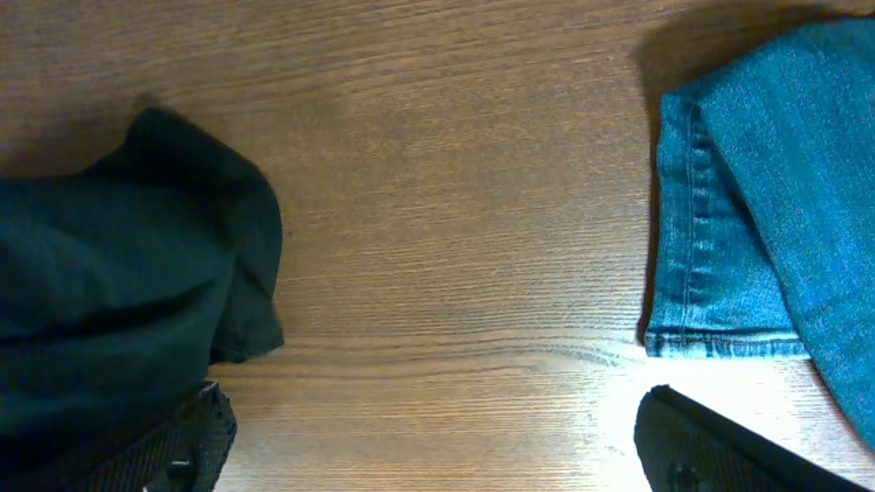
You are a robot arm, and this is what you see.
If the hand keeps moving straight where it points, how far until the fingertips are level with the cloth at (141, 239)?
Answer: 11.2 centimeters
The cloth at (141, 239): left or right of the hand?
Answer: Left
